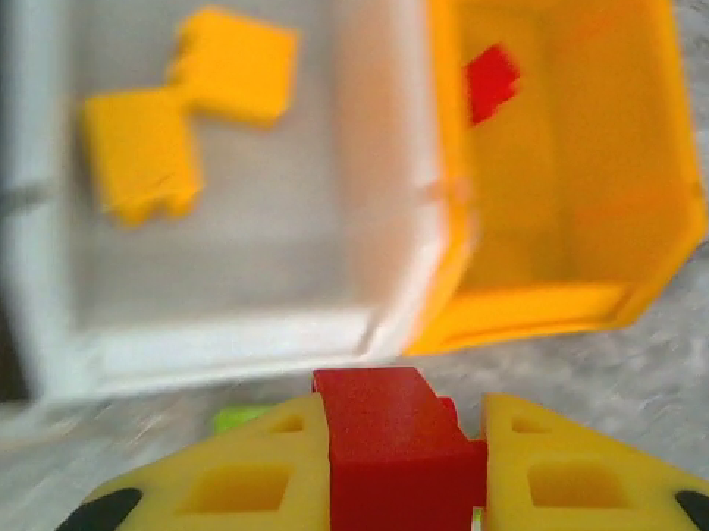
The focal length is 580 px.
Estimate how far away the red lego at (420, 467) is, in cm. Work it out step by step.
Actual span: about 1.9 cm
Edges: (331, 467), (485, 467)
Span in the image = 485 - 331 = 154 px
Distance from the camera = focal length * actual span / span in the image = 580 * 1.9 / 154 = 7.2 cm
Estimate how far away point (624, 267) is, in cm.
26.2
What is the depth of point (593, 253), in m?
0.280
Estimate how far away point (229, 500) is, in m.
0.062
